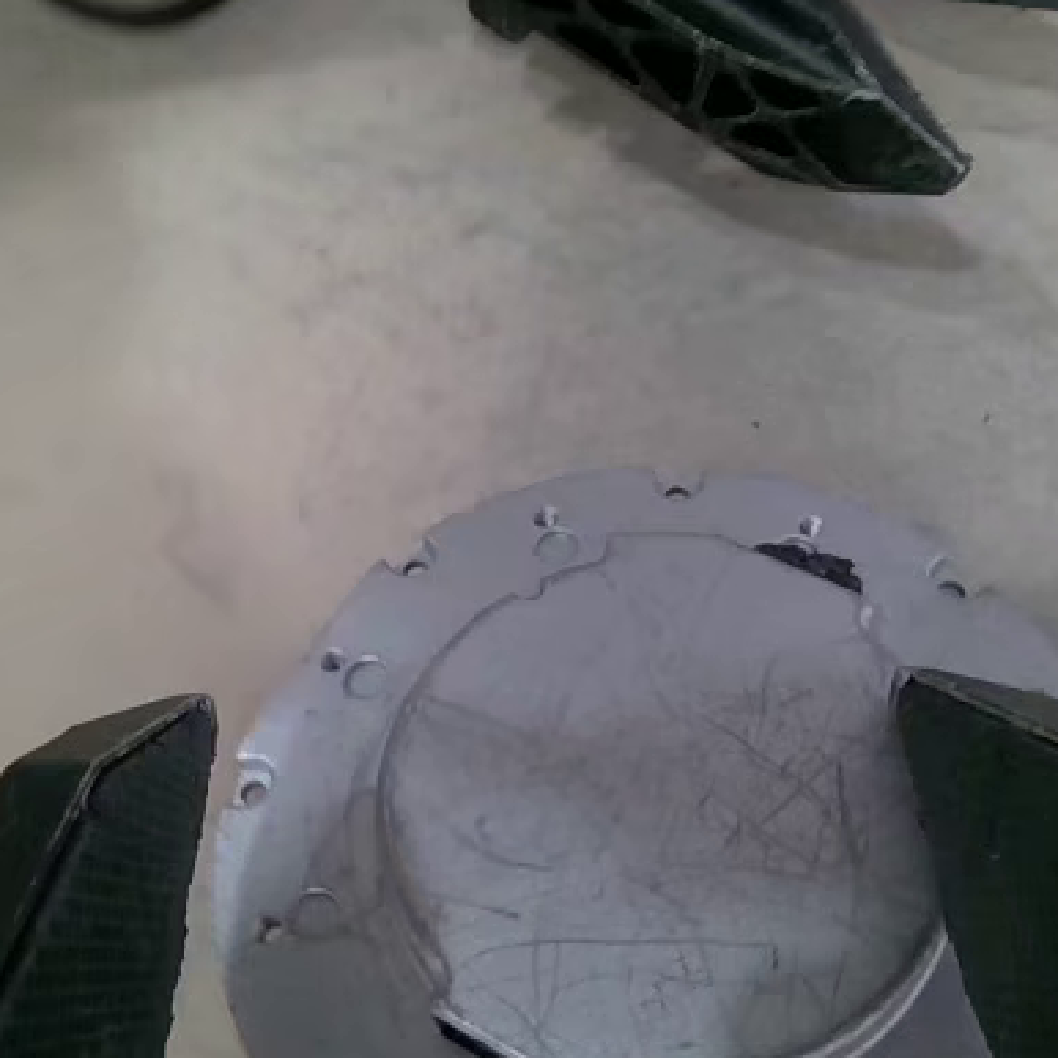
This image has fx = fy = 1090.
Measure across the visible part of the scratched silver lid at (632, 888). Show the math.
Real size: about 6.5 cm
Edge pixels: (219, 871), (936, 902)
Size in the image = sqrt((936 - 219)^2 + (902 - 871)^2) = 718 px
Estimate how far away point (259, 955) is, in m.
0.096
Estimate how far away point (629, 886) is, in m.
0.095
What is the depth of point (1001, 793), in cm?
8.3
